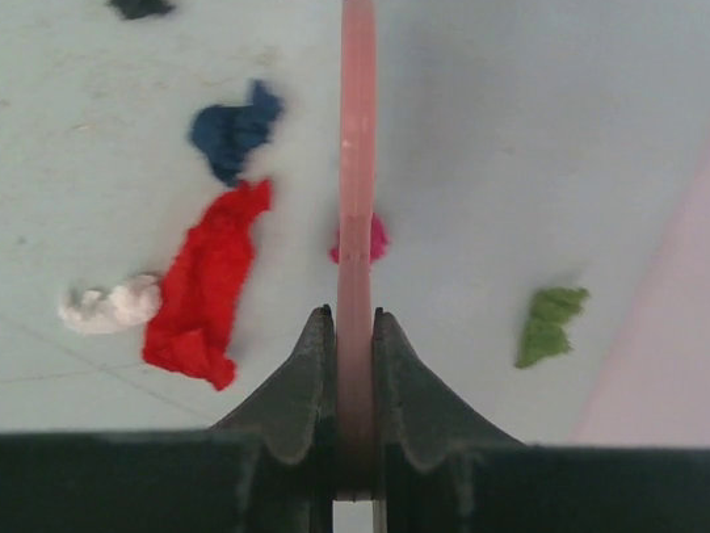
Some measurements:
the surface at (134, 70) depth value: 24.6cm.
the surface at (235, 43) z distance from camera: 26.3cm.
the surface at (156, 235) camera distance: 28.5cm.
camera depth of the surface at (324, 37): 28.3cm.
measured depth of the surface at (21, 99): 23.0cm.
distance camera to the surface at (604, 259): 50.7cm.
